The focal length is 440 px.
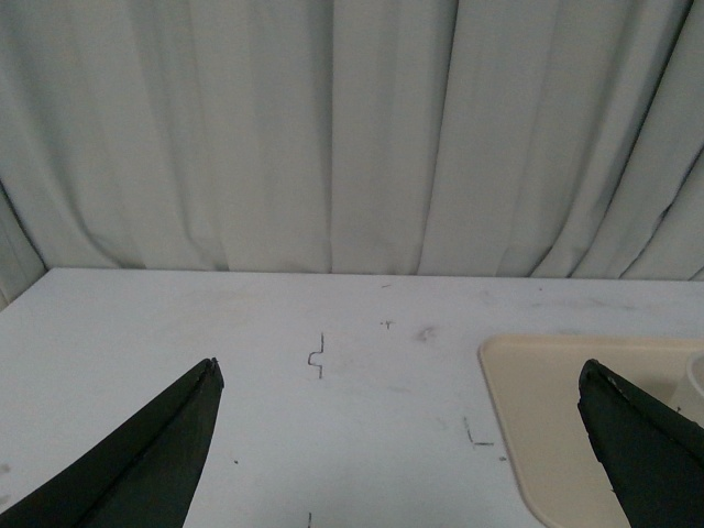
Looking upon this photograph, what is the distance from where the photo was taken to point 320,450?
37.2 cm

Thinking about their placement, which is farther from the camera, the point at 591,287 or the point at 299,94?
the point at 591,287

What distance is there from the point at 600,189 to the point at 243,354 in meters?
0.457

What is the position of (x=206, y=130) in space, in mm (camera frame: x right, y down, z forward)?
(-162, -156, 486)

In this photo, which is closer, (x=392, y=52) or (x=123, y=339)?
(x=392, y=52)

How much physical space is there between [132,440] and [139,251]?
585 mm

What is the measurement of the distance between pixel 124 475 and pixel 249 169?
472 mm

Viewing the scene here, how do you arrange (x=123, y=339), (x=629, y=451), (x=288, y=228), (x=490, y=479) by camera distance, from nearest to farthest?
(x=629, y=451) → (x=490, y=479) → (x=123, y=339) → (x=288, y=228)

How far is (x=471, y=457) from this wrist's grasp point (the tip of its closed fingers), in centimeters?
31.3

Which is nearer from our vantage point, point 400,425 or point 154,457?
point 154,457

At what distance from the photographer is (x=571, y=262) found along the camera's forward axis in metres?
0.598

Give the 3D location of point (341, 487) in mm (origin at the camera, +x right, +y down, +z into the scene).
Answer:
(-8, 171, 343)

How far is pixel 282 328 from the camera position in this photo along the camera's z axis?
0.515 meters

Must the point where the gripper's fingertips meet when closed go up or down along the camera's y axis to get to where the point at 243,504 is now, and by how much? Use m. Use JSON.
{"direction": "down", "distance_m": 0.156}

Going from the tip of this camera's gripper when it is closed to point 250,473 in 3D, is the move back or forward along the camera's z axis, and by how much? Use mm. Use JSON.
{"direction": "forward", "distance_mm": 252}

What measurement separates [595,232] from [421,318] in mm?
257

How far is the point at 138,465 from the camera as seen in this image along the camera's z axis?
0.068m

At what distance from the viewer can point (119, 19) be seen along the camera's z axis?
16.41 inches

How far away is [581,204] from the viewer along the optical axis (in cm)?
53.1

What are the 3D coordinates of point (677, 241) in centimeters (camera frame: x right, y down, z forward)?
(42.4, -3.8, 56.7)

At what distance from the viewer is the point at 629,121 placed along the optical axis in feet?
1.571

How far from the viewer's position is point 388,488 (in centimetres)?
34.3

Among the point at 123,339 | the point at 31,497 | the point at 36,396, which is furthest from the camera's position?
the point at 123,339

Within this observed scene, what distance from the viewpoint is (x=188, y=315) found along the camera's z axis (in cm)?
53.6

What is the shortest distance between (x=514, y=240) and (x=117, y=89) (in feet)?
1.630

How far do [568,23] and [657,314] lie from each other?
366 millimetres

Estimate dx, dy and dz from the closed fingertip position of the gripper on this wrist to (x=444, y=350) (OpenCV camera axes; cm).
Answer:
(9.4, 6.7, 38.3)
